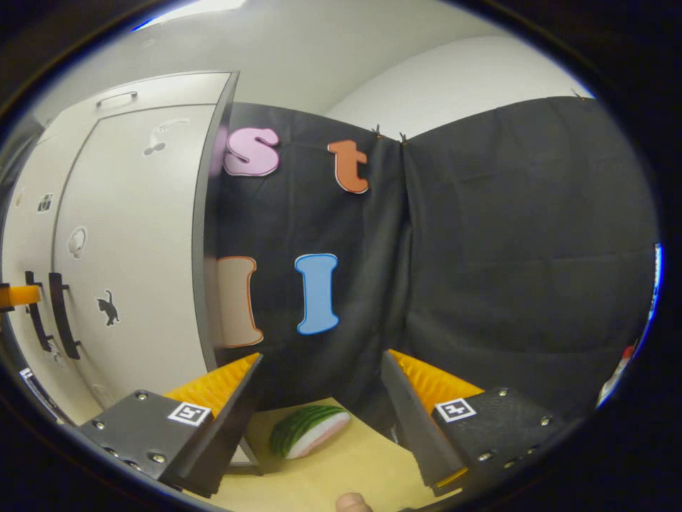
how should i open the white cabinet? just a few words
pull a dark handle gently

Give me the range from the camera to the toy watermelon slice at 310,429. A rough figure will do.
488 mm

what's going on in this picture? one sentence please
a fisheye view shows a two-jawed gripper in front of a pale cabinet with stickers and a black cloth backdrop with colourful letters, with a green and pink watermelon-like slice on a yellowish surface below.

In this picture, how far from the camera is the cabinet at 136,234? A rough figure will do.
212 mm

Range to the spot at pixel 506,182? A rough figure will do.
634 mm

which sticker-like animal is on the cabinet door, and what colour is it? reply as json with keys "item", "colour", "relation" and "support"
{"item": "cat sticker", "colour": "black", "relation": "on", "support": "cabinet door"}

